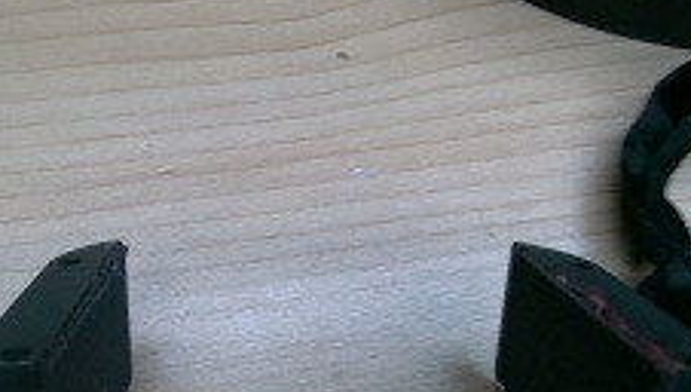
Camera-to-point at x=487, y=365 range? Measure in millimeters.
About 111 mm.
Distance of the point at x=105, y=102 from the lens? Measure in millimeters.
About 130 mm.
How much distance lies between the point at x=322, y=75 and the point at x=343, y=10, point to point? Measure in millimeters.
About 21 mm.
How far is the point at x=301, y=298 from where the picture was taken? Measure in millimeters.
About 113 mm.
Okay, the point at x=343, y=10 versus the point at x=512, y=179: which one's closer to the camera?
The point at x=512, y=179.
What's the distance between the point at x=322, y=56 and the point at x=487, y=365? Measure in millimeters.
About 73 mm.
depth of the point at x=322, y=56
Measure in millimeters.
About 145 mm.
